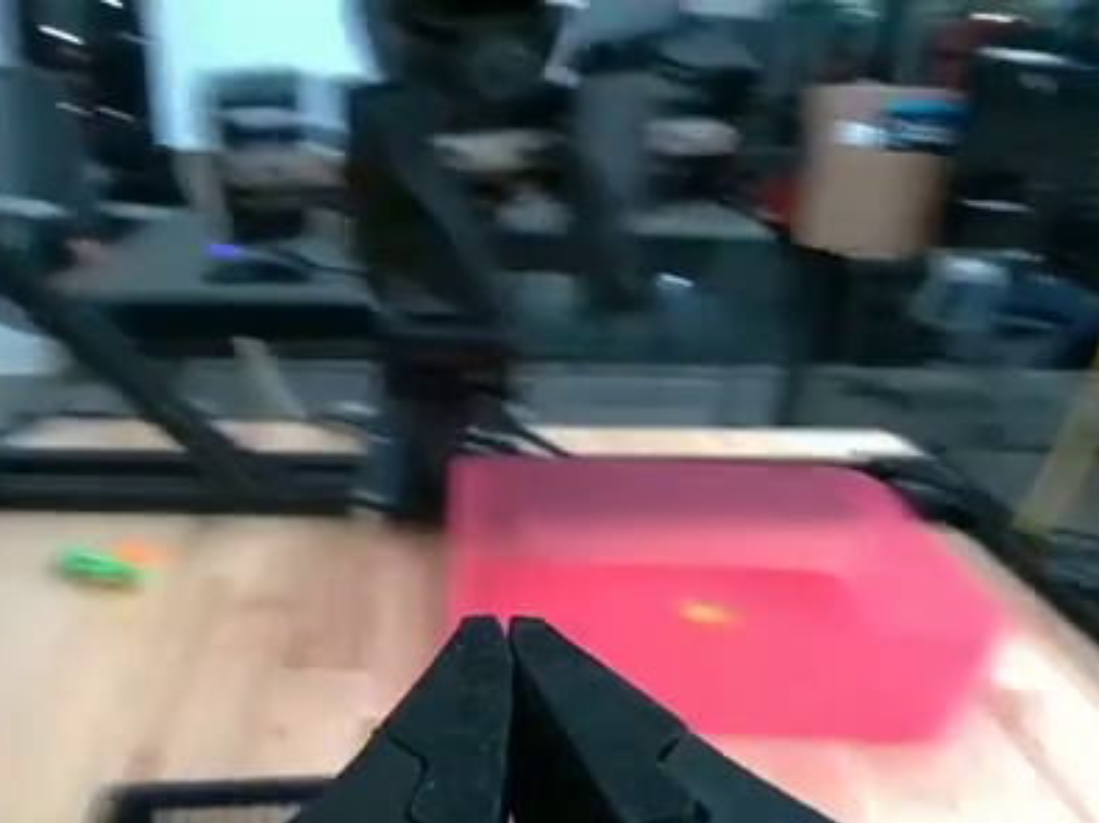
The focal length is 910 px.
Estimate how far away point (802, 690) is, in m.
0.418
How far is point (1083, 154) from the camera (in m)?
1.894
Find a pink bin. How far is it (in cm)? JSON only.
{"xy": [749, 579], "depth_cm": 57.0}
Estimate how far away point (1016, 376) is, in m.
3.240
